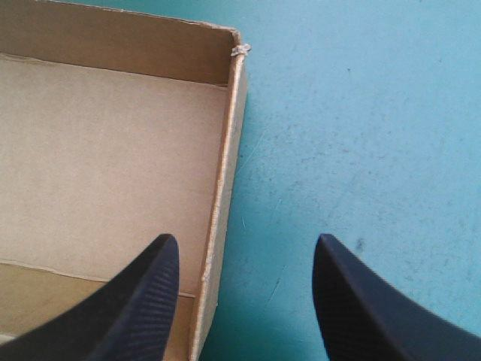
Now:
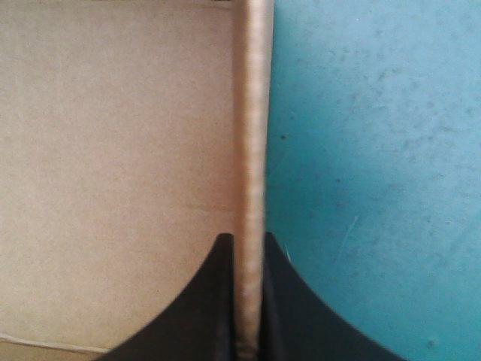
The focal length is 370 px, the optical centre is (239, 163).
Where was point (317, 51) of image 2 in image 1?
[260, 113]
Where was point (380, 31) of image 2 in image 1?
[290, 107]
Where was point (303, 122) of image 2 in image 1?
[253, 148]
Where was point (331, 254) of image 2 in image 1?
[267, 222]
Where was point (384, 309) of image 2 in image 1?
[296, 253]
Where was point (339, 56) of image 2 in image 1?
[271, 117]
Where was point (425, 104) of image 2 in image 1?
[312, 141]
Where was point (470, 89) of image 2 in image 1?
[331, 135]
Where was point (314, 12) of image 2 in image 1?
[259, 95]
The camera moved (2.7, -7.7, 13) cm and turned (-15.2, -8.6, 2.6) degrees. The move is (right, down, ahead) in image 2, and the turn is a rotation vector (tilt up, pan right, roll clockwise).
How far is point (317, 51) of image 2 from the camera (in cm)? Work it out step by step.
Match in image 1: (260, 113)
Lens distortion: small
Without the rotation = (260, 113) rotated by (15.2, 8.6, -2.6) degrees = (316, 2)
Disparity in y = 2 - 51 = -49 px
Pixels from centre = 2 - 163 = -161 px
Depth = (focal length * move down - pixels from centre * move ahead) / disparity = (370 * (-7.7) - (-161) * 13) / (-49) = (-2849 - (-2093)) / (-49) = -756 / (-49) = 15.4 cm
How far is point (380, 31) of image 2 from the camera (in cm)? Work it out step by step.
Match in image 1: (290, 107)
Lens distortion: small
Without the rotation = (290, 107) rotated by (15.2, 8.6, -2.6) degrees = (350, -8)
Disparity in y = -8 - 31 = -39 px
Pixels from centre = -8 - 163 = -171 px
Depth = (focal length * move down - pixels from centre * move ahead) / disparity = (370 * (-7.7) - (-171) * 13) / (-39) = (-2849 - (-2223)) / (-39) = -626 / (-39) = 16.1 cm
